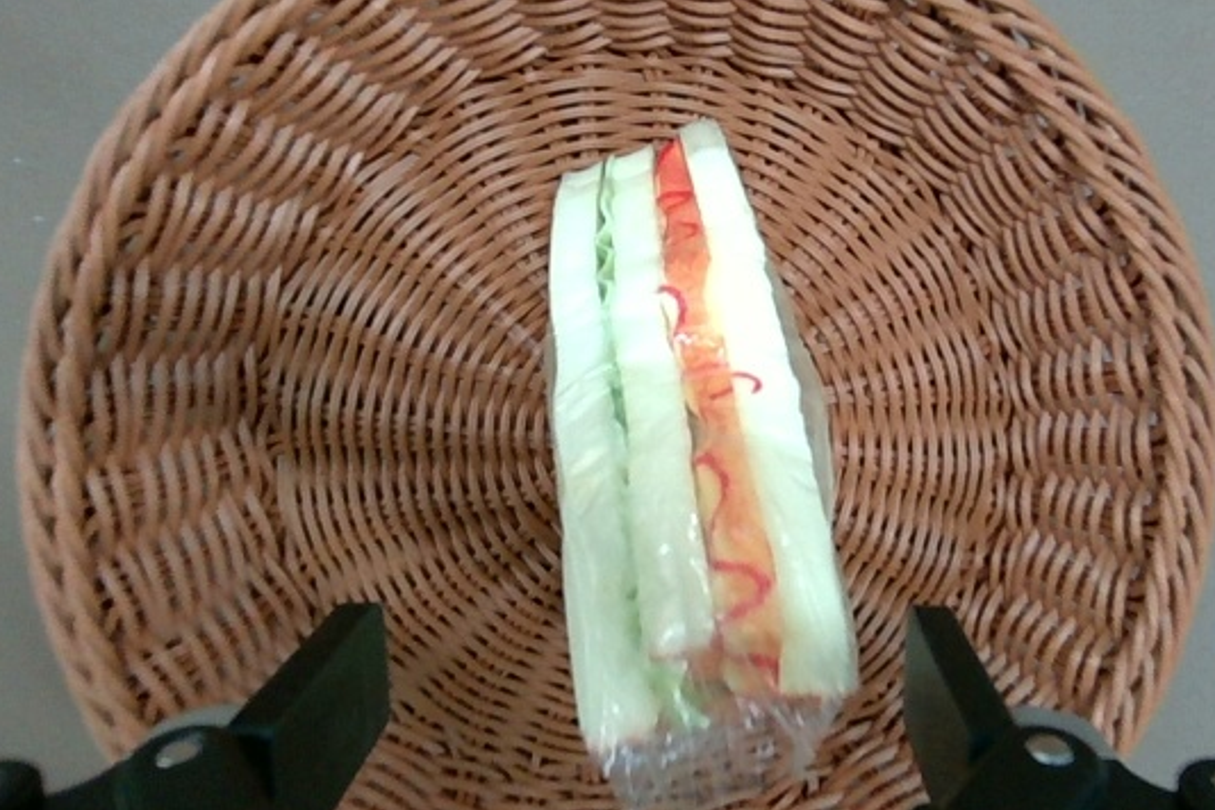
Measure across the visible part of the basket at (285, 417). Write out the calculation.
Real size ≈ 28.8 cm
Opposite edges: (28, 360), (1213, 360)
Size in pixels = 1213 - 28 = 1185 px
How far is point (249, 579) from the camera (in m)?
0.246
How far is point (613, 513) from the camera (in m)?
0.159
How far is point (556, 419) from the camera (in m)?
0.173
